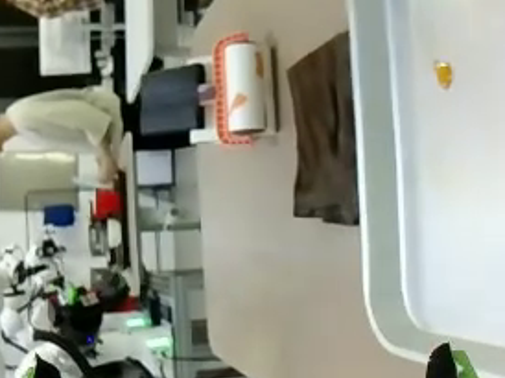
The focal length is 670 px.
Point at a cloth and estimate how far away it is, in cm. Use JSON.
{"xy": [323, 187], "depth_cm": 61.6}
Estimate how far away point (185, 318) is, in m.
2.452
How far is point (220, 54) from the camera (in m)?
0.808
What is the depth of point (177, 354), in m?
2.375
